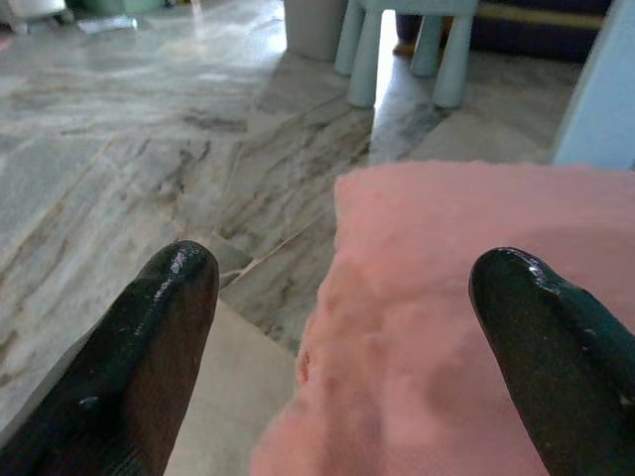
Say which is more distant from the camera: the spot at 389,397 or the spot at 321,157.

the spot at 321,157

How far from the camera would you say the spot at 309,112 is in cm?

109.7 cm

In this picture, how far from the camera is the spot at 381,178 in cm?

27.7 cm

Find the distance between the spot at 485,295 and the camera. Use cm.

9.7 cm

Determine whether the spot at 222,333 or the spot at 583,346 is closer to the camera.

the spot at 583,346

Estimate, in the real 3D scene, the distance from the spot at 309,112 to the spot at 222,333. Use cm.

71.8 cm

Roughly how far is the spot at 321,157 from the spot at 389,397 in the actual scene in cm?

81.9 cm

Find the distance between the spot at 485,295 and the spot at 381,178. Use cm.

18.8 cm

